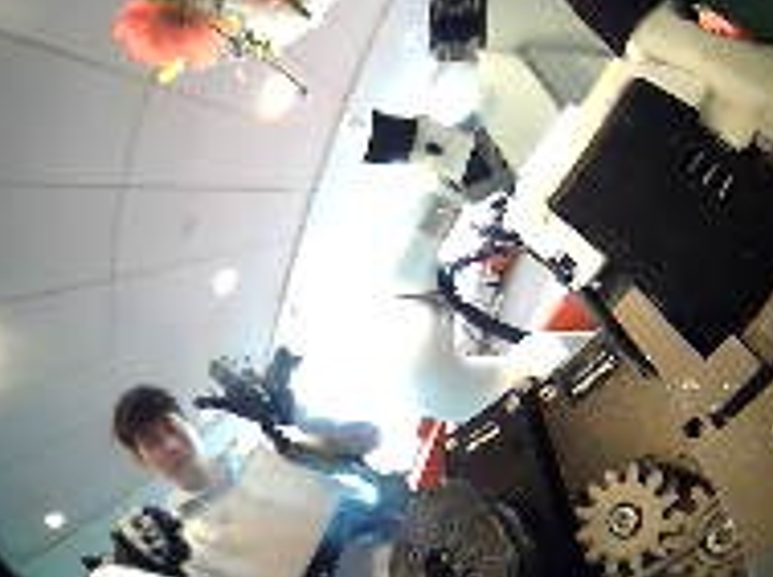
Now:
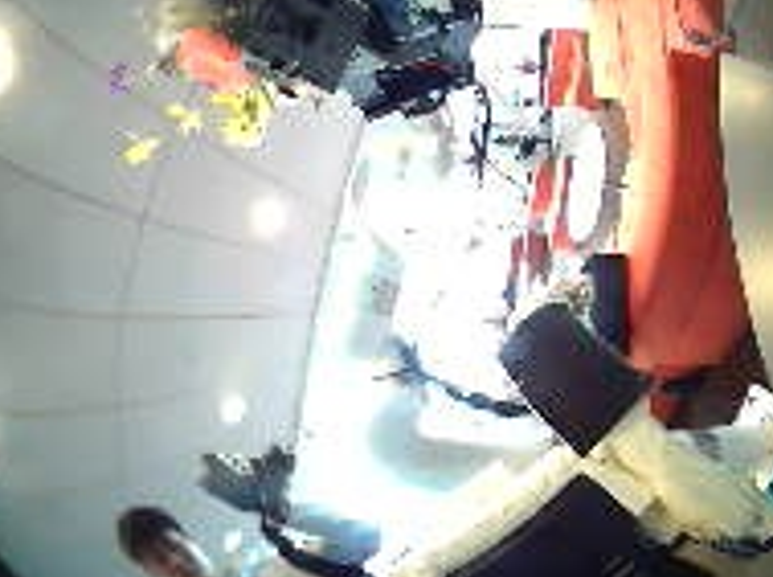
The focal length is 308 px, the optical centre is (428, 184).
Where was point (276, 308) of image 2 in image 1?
[275, 181]
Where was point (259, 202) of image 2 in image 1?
[268, 71]
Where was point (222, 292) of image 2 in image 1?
[224, 162]
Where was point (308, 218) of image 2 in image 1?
[316, 94]
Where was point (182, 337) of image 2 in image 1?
[180, 207]
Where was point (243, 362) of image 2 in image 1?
[239, 233]
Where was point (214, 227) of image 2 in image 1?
[220, 94]
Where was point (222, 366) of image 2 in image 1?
[219, 237]
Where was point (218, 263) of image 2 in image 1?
[222, 133]
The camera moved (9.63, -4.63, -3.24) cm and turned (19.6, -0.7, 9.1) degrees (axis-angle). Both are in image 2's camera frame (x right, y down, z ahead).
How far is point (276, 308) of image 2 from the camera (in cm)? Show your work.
Match in image 1: (275, 181)
Lens distortion: too large to triangulate
Estimated depth: about 233.5 cm
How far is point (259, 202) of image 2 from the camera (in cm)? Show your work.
Match in image 1: (268, 71)
Lens distortion: too large to triangulate
Estimated depth: about 211.0 cm
